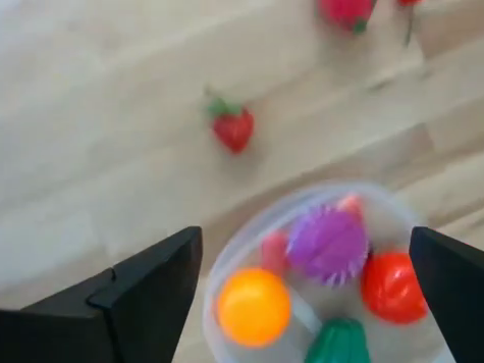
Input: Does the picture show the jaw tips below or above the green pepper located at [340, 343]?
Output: Above.
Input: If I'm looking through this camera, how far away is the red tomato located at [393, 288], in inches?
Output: 8.7 inches.
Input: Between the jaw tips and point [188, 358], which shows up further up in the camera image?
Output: The jaw tips.
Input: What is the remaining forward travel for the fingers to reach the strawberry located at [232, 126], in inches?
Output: 5.7 inches.
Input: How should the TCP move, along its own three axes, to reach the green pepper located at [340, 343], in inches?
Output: 1.3 inches to the right, then 5.7 inches down, then 4.0 inches forward.
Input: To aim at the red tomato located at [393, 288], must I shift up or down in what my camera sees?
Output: Down.
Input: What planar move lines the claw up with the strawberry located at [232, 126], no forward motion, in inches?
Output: 1.9 inches to the left, then 0.5 inches up.
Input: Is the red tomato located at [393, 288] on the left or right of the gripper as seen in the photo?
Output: Right.
